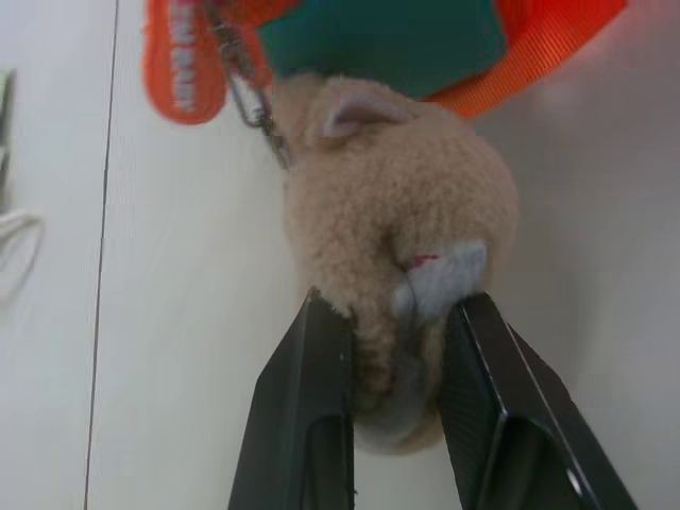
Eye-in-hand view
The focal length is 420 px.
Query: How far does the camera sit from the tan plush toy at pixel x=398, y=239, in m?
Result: 0.074m.
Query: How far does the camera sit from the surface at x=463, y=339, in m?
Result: 0.067m.
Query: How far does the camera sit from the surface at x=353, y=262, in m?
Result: 0.071m.
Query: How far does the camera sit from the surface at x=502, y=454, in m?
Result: 0.062m.
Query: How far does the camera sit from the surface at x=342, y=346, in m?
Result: 0.065m.
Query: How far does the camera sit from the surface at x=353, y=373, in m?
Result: 0.073m.
